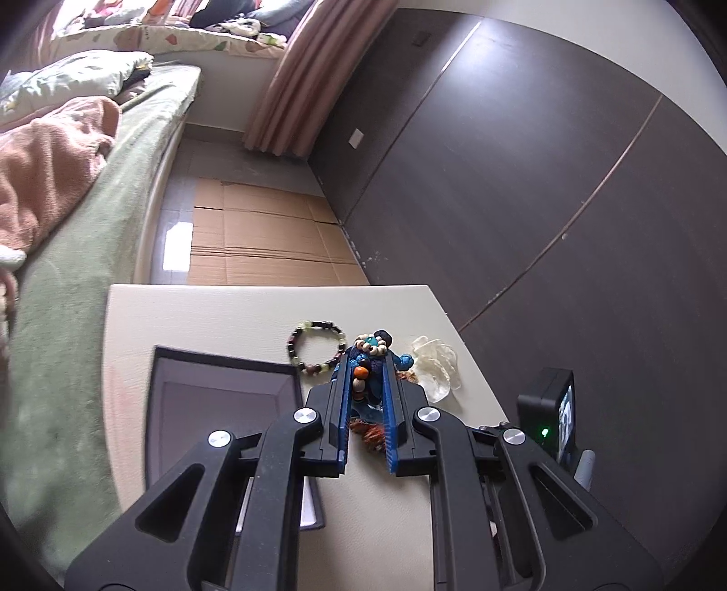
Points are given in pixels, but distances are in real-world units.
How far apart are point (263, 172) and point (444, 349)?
138.3 cm

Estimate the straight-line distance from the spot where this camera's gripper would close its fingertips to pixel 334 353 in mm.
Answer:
161

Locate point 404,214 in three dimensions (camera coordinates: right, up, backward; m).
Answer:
(0.151, 0.286, -0.997)

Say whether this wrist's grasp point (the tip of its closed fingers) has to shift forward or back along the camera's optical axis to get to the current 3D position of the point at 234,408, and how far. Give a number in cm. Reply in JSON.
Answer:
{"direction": "forward", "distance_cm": 6.2}

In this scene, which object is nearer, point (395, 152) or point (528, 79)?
point (528, 79)

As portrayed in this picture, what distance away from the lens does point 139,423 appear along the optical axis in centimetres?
14.0

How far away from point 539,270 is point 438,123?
0.627 metres

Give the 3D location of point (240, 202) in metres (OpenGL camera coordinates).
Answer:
(-0.535, 0.387, -1.084)

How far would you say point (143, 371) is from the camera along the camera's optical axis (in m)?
0.167

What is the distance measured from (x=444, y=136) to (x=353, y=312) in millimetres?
811

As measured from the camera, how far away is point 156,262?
693 millimetres

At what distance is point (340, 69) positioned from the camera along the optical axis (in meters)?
1.153

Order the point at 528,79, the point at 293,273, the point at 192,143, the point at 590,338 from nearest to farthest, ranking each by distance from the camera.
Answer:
the point at 590,338 → the point at 528,79 → the point at 293,273 → the point at 192,143

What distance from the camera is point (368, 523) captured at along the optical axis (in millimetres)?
175

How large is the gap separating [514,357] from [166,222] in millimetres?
1206

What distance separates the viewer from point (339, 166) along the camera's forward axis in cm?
136.4

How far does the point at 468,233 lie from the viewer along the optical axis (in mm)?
784

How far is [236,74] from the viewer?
3.417 ft

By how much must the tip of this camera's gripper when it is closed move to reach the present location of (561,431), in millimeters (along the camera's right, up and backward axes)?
(129, -56, -1)

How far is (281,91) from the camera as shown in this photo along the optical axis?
44.37 inches

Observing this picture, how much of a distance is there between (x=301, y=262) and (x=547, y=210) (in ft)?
2.763

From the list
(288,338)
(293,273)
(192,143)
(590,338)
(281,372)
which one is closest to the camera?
(281,372)

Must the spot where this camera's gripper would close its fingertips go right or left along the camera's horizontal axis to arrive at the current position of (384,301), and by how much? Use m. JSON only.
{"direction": "right", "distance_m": 0.029}

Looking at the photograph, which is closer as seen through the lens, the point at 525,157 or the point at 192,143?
the point at 525,157

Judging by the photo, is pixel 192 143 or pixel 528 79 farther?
pixel 192 143

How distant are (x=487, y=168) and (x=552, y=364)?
1.904 ft

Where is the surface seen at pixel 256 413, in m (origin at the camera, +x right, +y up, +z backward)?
(-0.087, -0.098, -0.199)
